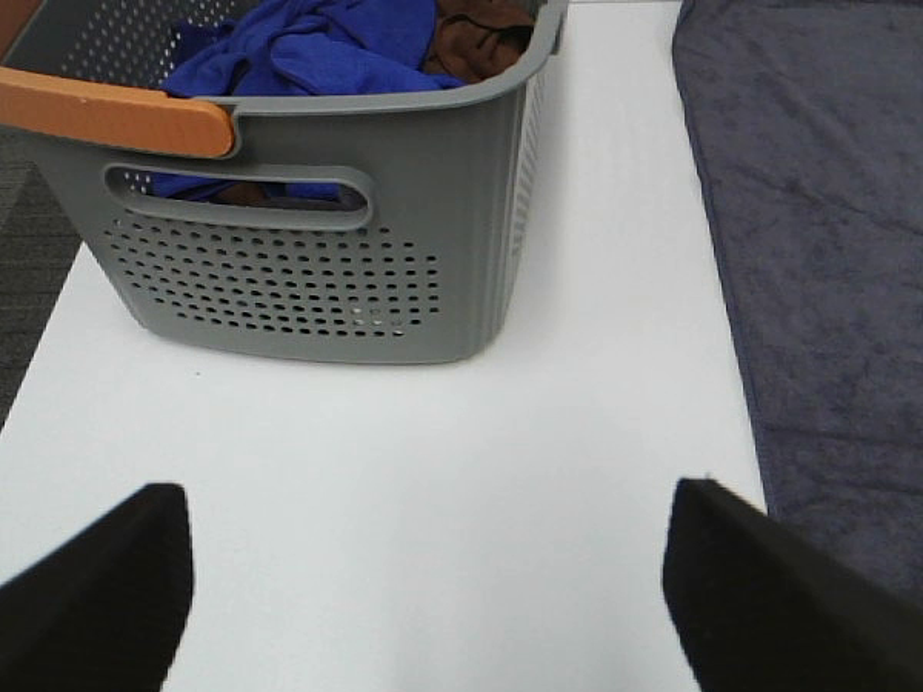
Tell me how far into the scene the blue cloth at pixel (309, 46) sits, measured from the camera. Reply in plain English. The camera is separated from the blue cloth at pixel (309, 46) by 0.499 meters.
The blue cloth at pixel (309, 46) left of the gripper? Yes.
